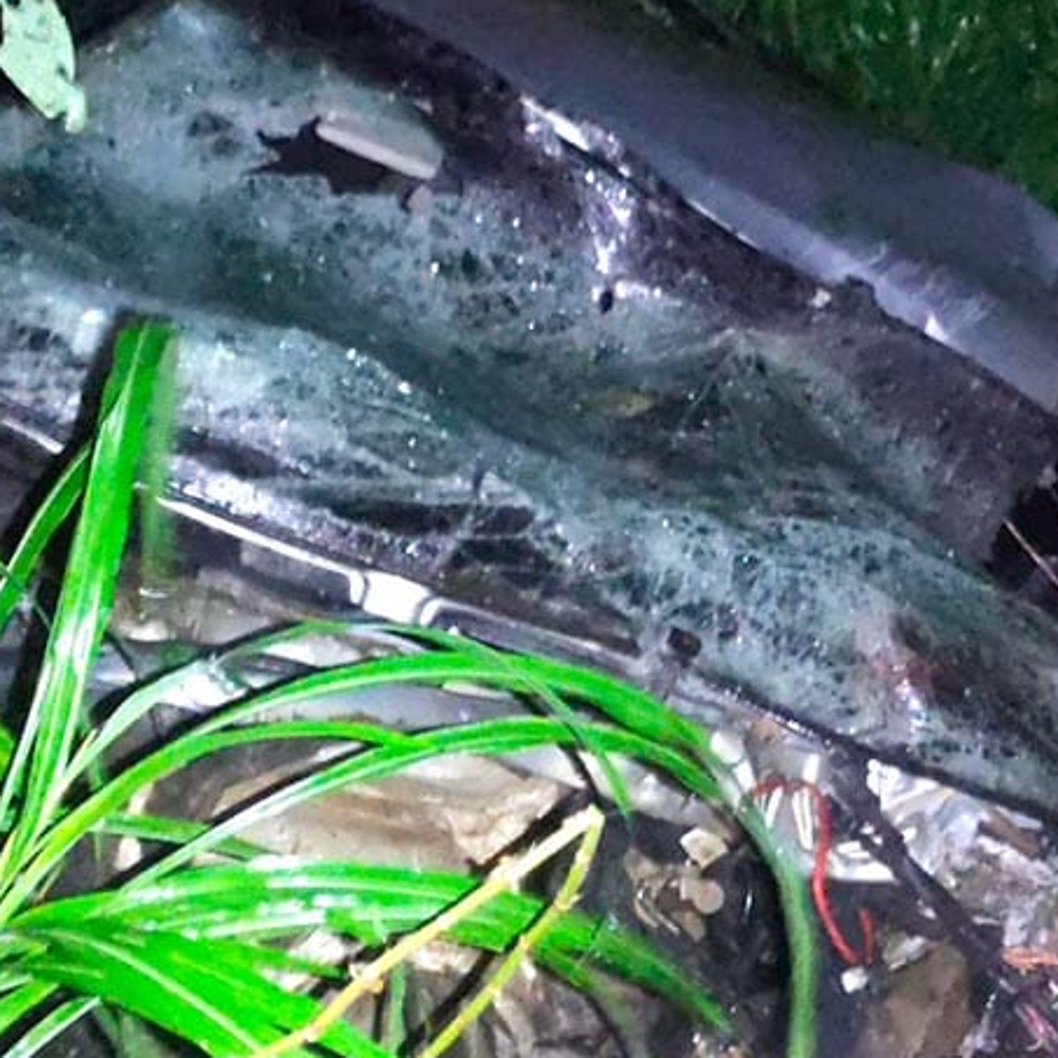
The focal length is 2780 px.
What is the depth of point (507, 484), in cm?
244.9
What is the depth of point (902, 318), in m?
2.746
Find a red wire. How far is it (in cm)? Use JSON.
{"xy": [825, 874], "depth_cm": 241.3}
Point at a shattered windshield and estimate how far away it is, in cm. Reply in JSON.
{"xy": [500, 370], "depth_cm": 262.3}
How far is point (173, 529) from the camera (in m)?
2.354
